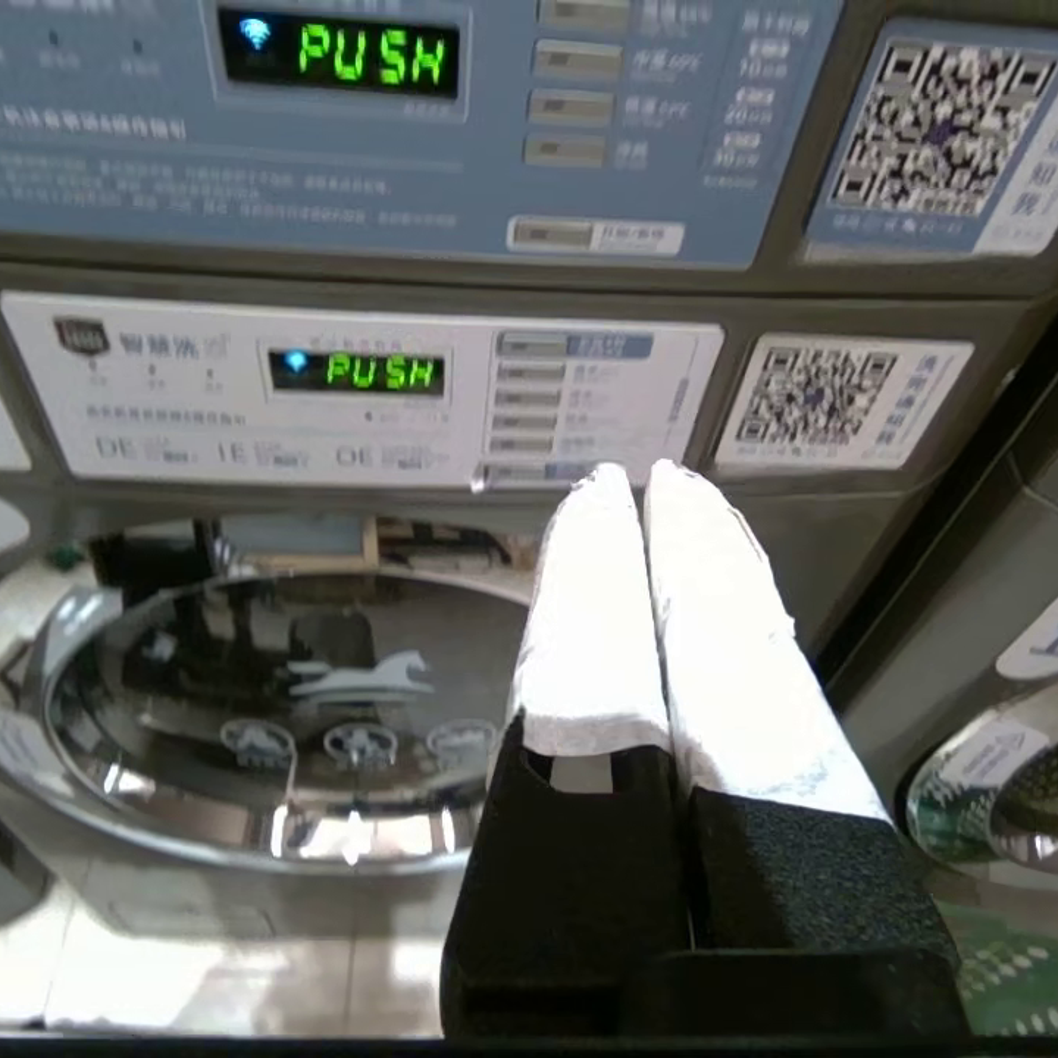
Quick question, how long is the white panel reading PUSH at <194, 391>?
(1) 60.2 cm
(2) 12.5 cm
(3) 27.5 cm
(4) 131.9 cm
(3)

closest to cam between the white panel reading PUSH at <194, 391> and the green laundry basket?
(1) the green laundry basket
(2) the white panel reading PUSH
(2)

